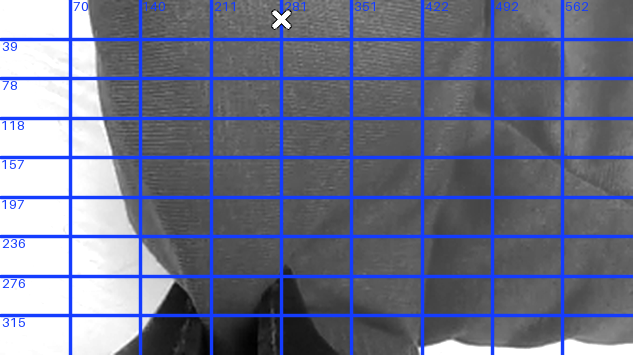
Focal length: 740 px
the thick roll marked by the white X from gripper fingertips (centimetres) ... 5.3
